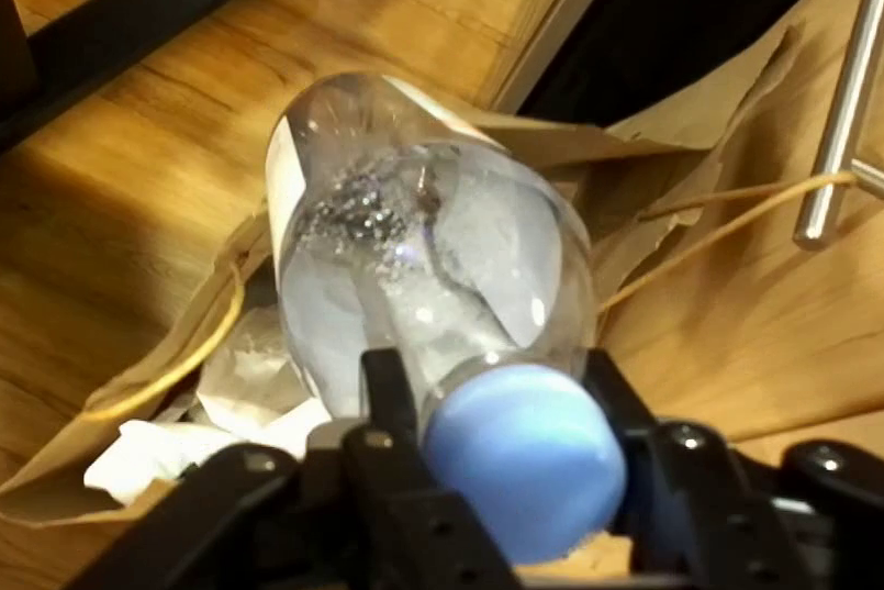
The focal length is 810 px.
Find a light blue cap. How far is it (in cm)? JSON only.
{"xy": [523, 448], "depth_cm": 13.4}
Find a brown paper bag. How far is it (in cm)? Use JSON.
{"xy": [689, 138], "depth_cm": 39.4}
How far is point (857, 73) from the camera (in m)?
0.296
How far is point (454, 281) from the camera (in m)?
0.174
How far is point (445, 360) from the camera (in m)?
0.166
